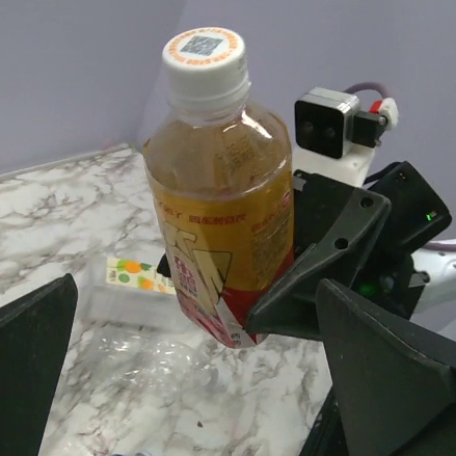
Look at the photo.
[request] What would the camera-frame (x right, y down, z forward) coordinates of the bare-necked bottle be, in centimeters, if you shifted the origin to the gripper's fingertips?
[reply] [0.8, -4.9, 0.7]
